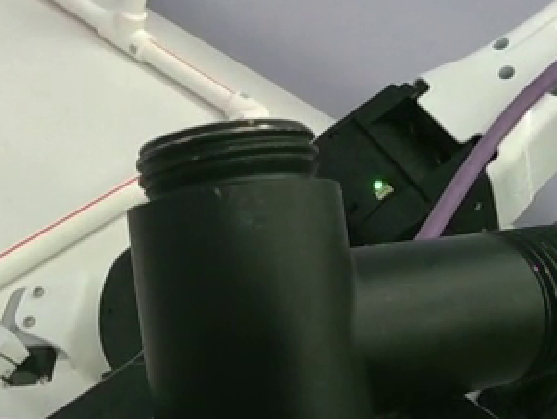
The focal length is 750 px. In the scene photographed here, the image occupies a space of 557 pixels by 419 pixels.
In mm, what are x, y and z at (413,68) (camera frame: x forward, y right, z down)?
(895, 161, -167)

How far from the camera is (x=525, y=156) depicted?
0.310 m

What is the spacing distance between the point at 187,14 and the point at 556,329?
0.987 metres

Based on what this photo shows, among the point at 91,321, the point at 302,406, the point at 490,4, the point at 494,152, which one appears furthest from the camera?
the point at 490,4

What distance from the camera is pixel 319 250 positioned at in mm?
81

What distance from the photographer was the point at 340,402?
78mm

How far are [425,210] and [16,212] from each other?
1.430 feet

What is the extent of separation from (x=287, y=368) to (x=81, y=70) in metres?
0.804

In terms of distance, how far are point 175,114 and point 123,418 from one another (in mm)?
756

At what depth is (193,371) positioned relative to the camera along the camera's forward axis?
0.077 metres

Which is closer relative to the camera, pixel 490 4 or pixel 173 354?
pixel 173 354

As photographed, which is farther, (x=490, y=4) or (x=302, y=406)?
(x=490, y=4)

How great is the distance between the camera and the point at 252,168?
8.1 cm

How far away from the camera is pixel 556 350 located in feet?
0.331

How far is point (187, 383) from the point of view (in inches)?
3.04

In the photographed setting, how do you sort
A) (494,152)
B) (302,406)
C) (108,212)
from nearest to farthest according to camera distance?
(302,406)
(494,152)
(108,212)

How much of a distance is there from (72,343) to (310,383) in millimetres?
300

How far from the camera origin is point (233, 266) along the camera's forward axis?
7.6cm

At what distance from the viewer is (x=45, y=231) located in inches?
23.47

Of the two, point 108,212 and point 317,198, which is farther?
point 108,212

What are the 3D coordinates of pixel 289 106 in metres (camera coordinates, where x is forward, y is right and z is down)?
(0.913, 0.013, -0.124)

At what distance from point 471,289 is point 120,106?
740 mm

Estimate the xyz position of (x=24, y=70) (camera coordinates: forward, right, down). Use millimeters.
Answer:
(796, -270, -147)
